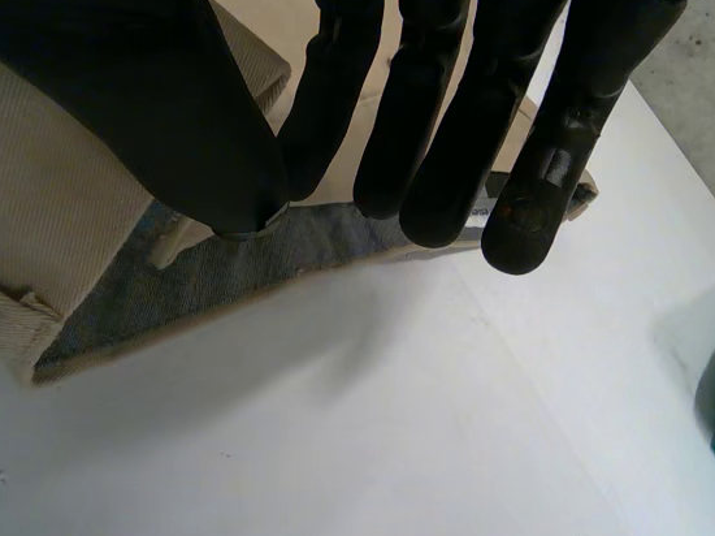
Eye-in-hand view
As for the surface at (384, 305) and the surface at (580, 446), the farther away is the surface at (580, 446).
Between the surface at (325, 236) and the surface at (329, 416), the more distant from the lens is the surface at (325, 236).
The depth of the surface at (264, 394) is 0.16 metres.
Seen from the camera, the surface at (230, 293) lies at a depth of 0.17 metres.
